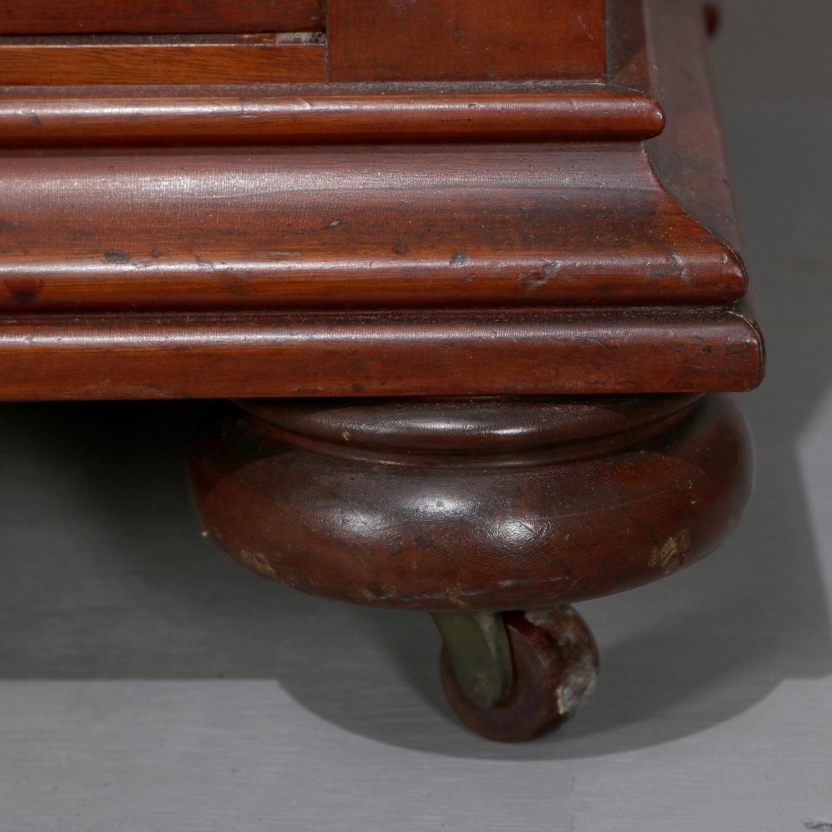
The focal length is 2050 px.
distance from the caster wheel @ <534, 676> to the turned wooden foot @ <479, 519> in metres? Just the number.
0.064
distance from the surface at <143, 530> to the surface at <775, 471> in metres? Just the number.
0.188
distance from the surface at <127, 640> to the surface at <610, 151> in metres? Just the number.
0.199
I wonder if the surface at <143, 530> is further away from the camera than the caster wheel @ <534, 676>. (yes/no)
yes
What's the camera's distance to the turned wooden foot @ <479, 519> in metres? Just the number.
0.426
Is it the case that the surface at <610, 151> is closer to the camera than the surface at <127, 640>? (yes/no)
yes
Estimate the distance from the camera to the surface at <775, 471>. [metres] Just the number.
0.614
